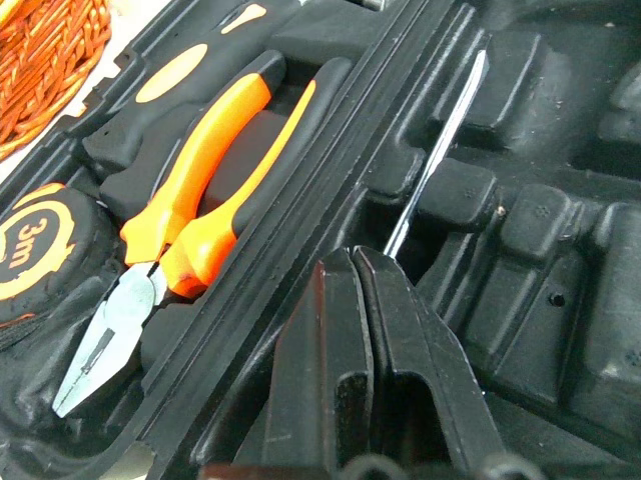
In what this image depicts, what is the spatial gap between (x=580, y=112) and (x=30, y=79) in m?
0.286

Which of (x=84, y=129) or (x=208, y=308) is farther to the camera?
(x=84, y=129)

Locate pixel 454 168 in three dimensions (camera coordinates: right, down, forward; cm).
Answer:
(3.6, -2.0, 10.5)

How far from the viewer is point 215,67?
0.160 m

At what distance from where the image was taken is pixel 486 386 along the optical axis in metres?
0.084

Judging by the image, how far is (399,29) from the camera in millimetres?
127

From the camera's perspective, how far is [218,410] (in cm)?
9.0

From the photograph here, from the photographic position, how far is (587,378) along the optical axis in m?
0.075

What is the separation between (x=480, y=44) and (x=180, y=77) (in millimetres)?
115

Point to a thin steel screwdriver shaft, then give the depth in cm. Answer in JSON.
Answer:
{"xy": [435, 156], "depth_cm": 11.4}

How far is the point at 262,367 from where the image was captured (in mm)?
94

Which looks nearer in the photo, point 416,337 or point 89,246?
point 416,337

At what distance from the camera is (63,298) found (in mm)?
128

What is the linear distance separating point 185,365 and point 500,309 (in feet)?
0.238

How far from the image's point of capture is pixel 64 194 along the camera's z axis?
0.149 m

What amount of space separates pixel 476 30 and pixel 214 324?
122mm

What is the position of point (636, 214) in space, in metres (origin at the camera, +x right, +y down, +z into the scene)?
(0.070, -0.006, 0.086)

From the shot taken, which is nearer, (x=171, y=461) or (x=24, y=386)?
(x=171, y=461)
